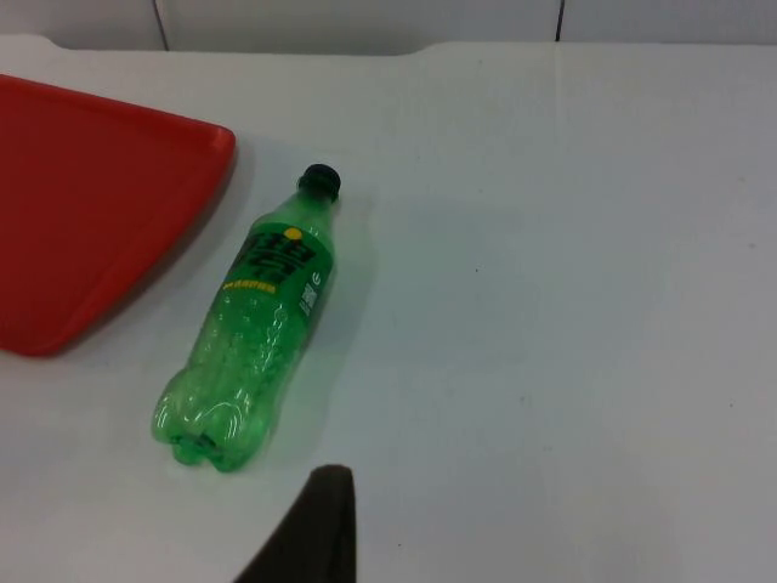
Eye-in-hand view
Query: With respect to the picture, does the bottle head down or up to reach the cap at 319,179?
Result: up
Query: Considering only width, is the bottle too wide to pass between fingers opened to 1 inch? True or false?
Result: True.
